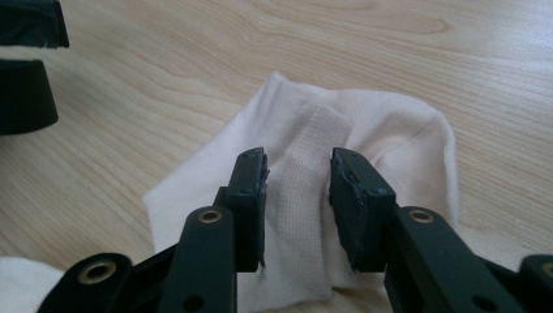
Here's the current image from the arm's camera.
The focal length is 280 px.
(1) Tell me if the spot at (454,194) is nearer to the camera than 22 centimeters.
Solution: yep
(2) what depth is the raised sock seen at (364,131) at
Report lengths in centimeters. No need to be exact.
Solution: 10
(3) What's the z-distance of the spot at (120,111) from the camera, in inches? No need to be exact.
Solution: 6
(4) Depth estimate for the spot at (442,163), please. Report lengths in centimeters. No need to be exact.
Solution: 10
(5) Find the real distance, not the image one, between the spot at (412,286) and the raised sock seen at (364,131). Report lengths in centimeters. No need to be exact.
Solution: 6
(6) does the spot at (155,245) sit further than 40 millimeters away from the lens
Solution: yep
